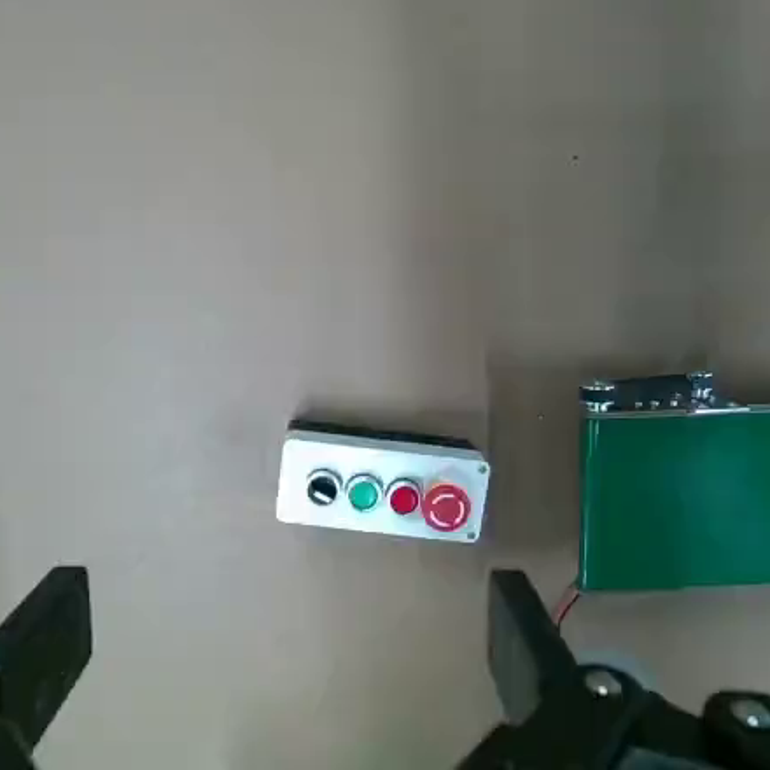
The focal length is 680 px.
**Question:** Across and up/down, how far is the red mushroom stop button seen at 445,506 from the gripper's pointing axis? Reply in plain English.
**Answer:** Move 0.093 m right and 0.114 m down.

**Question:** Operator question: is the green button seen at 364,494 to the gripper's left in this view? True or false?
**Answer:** False.

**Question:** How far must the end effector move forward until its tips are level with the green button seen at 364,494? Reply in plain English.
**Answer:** 0.382 m in the pointing direction.

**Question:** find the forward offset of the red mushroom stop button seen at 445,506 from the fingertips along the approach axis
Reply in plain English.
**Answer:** Close to 0.374 m.

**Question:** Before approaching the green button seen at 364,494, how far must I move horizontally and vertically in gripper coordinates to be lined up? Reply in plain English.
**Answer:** It's 0.030 m right and 0.107 m down in the gripper's frame.

